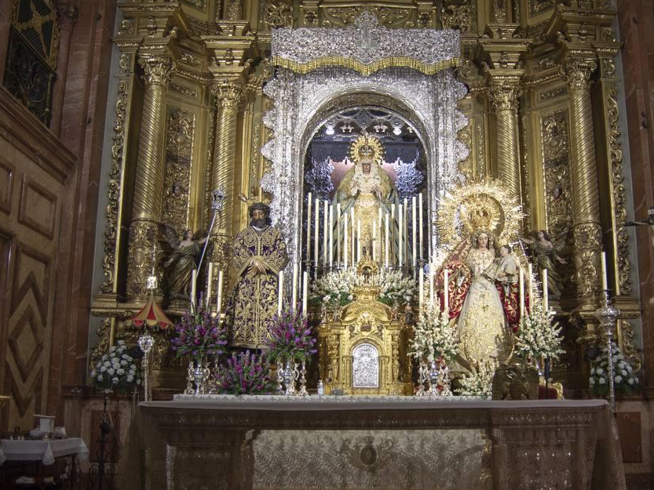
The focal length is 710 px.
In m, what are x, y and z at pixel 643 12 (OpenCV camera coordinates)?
(4.17, -3.05, 9.29)

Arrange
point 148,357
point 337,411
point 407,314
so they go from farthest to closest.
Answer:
point 407,314, point 148,357, point 337,411

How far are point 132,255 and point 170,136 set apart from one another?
1.93m

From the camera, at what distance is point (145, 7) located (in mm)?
9924

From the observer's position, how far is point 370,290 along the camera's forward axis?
8195 millimetres

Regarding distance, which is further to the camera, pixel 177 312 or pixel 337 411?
pixel 177 312

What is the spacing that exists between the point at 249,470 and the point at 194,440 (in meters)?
0.64

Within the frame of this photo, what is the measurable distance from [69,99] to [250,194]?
8.58 feet

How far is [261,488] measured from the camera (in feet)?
21.1

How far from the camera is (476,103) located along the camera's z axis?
1054 centimetres

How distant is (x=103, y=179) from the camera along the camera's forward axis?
30.7ft

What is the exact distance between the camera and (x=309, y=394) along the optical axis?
7.84 metres

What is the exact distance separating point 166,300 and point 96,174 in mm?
1818

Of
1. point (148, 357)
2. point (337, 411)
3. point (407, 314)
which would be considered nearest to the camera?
point (337, 411)

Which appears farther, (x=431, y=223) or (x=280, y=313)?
(x=431, y=223)

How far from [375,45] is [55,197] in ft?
16.0

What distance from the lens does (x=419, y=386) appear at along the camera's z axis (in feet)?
23.6

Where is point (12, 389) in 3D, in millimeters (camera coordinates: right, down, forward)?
(-3257, 1507, 7474)

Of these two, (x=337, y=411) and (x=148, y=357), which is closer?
(x=337, y=411)

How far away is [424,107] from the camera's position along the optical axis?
10541mm

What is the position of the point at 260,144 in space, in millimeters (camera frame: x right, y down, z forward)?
(-965, -1459, 10503)

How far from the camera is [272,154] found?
10.4m

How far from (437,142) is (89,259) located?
504cm
